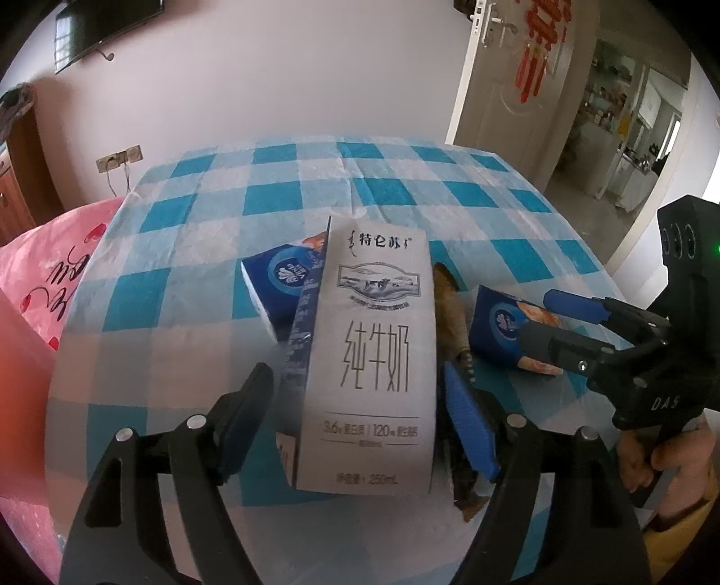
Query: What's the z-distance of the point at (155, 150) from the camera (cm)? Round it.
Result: Approx. 101 centimeters
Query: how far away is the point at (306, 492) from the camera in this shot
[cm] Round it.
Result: Approx. 11 centimeters
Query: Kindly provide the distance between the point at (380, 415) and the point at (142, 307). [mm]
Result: Approx. 179 millimeters
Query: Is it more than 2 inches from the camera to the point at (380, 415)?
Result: Yes
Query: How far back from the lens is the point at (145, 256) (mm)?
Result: Approx. 186 millimeters
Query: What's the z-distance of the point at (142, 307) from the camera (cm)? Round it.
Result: Approx. 16 centimeters
